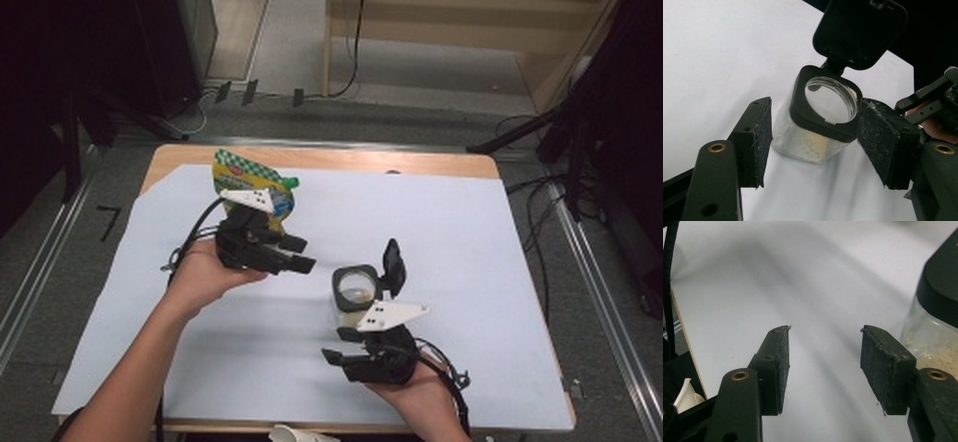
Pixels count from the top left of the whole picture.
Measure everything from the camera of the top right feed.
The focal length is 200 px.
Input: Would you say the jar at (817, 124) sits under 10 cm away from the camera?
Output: no
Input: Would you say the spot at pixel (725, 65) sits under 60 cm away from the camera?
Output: yes
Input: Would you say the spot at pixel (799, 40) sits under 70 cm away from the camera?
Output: yes
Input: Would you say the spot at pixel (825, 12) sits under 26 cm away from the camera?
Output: yes
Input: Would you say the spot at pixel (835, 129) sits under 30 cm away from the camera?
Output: yes
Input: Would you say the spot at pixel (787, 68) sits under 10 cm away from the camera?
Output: no
